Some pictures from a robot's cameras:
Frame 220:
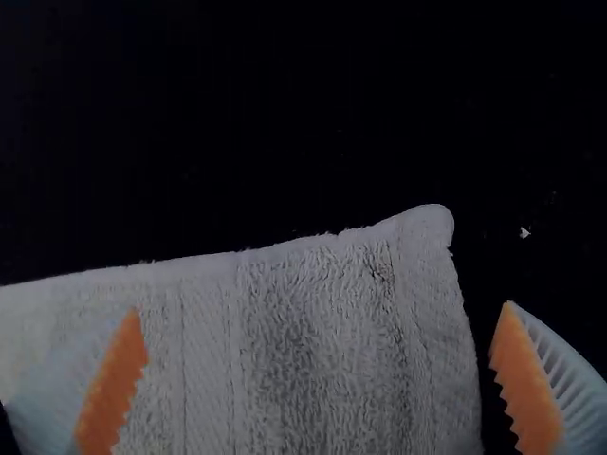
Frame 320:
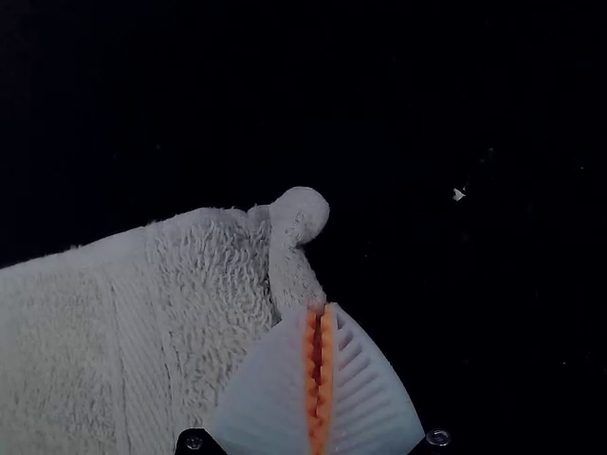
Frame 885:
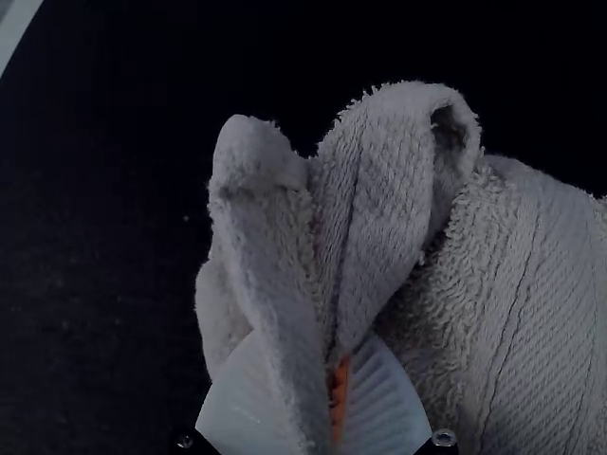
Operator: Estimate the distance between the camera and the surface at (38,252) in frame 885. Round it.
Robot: 25 centimetres
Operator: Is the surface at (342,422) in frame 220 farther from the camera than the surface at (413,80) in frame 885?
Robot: no
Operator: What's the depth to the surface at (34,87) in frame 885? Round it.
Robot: 32 centimetres
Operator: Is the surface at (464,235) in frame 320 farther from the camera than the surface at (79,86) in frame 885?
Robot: no
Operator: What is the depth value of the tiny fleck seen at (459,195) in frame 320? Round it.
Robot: 11 centimetres
